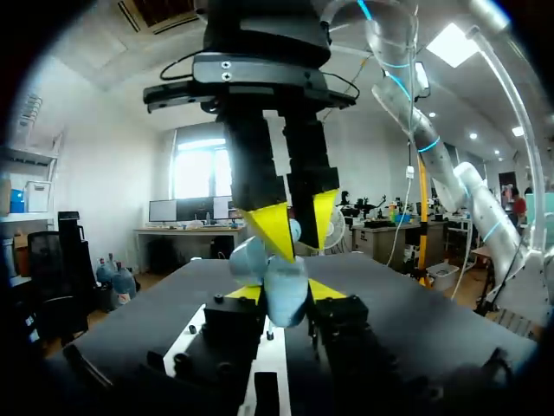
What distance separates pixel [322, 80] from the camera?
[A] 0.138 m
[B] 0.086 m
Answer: B
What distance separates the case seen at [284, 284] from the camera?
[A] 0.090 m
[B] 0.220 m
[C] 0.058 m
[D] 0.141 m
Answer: A
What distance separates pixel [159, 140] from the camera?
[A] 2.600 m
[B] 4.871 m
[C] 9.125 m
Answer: A
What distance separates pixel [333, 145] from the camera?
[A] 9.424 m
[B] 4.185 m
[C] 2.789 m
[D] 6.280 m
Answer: C
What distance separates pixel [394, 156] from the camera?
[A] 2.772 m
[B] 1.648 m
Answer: A
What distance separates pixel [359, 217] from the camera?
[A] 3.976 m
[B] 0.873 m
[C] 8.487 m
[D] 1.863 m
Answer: D
